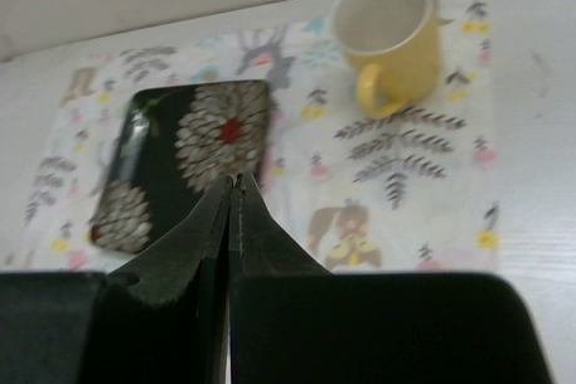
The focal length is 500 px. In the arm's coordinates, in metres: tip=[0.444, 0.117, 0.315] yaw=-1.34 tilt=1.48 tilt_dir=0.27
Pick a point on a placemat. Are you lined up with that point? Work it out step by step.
Placemat: at (390, 194)
Going straight down, the gripper lands at: (432, 342)
Error right in the picture ≈ -0.010 m
Error up in the picture ≈ 0.116 m
Picture right, in the arm's axes = (cos(yaw), sin(yaw)) = (cos(-1.34), sin(-1.34)) = (0.229, -0.973)
Picture up, in the arm's axes = (-sin(yaw), cos(yaw)) = (0.973, 0.229)
Move = error right × picture right + error up × picture up = -0.010 × (0.229, -0.973) + 0.116 × (0.973, 0.229) = (0.111, 0.036) m
Goal = tip + move = (0.444, 0.117) + (0.111, 0.036) = (0.555, 0.153) m
Distance to move = √(0.111² + 0.036²) = 0.117 m
Lined up (within 0.02 m)? 0.117 ≥ 0.02, so no
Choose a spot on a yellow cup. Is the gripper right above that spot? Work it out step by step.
Yellow cup: at (383, 23)
Going straight down, the gripper lands at: (432, 342)
Error right in the picture ≈ 0.026 m (measured parallel to the ground, though from here the point appears left of the landing spot)
Error up in the picture ≈ 0.235 m
Picture right, in the arm's axes = (cos(yaw), sin(yaw)) = (cos(-1.34), sin(-1.34)) = (0.229, -0.973)
Picture up, in the arm's axes = (-sin(yaw), cos(yaw)) = (0.973, 0.229)
Move = error right × picture right + error up × picture up = 0.026 × (0.229, -0.973) + 0.235 × (0.973, 0.229) = (0.235, 0.029) m
Goal = tip + move = (0.444, 0.117) + (0.235, 0.029) = (0.679, 0.146) m
Distance to move = √(0.235² + 0.029²) = 0.237 m
Lined up (within 0.02 m)? 0.237 ≥ 0.02, so no
